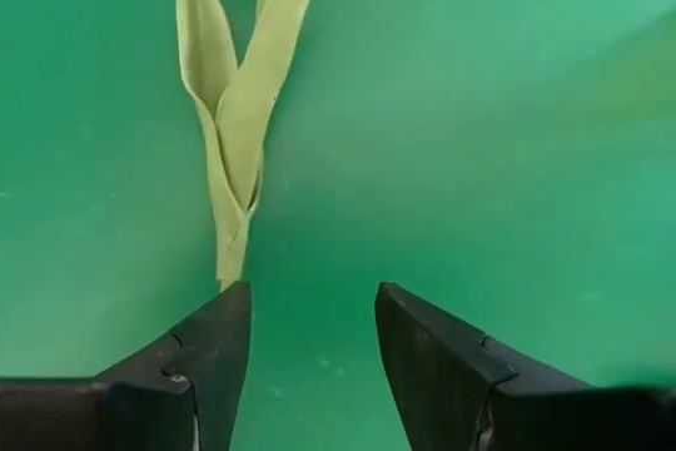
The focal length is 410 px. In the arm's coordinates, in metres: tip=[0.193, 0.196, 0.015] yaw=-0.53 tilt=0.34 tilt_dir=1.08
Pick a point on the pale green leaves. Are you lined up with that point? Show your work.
Pale green leaves: pixel (232, 113)
Going straight down, the gripper lands at: (310, 285)
Error right in the image: about -0.026 m
Error up in the image: about 0.057 m
Image right, in the arm's axes = (cos(yaw), sin(yaw)) = (cos(-0.53), sin(-0.53)) = (0.863, -0.506)
Image up, in the arm's axes = (-sin(yaw), cos(yaw)) = (0.506, 0.863)
Move = error right * image right + error up * image up = -0.026 * (0.863, -0.506) + 0.057 * (0.506, 0.863) = (0.006, 0.062) m
New position = tip + move = (0.193, 0.196) + (0.006, 0.062) = (0.199, 0.258) m
Length of the move = sqrt(0.006^2 + 0.062^2) = 0.062 m
Lined up (within 0.02 m)? 0.062 >= 0.02, so no
